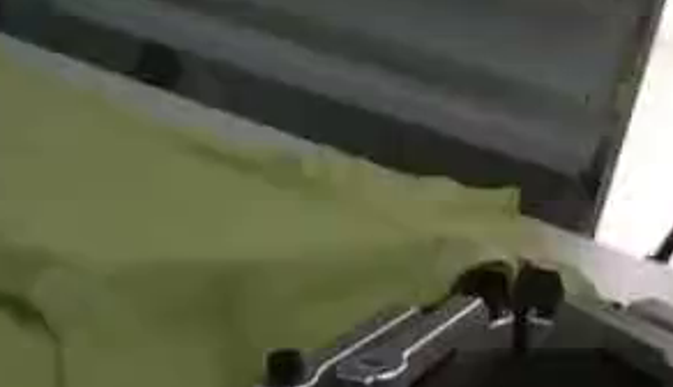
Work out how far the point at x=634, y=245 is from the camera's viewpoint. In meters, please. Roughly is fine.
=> It's about 1.40 metres away.
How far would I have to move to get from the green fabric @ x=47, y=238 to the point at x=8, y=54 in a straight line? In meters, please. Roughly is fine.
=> approx 0.33 metres
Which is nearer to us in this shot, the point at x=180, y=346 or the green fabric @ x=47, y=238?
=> The point at x=180, y=346, I think.
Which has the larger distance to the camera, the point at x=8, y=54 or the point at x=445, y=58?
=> The farther one is the point at x=445, y=58.
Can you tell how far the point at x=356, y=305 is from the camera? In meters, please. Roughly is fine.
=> 0.36 metres or so.
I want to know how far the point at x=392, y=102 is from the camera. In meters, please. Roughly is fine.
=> Depth: 1.11 metres.
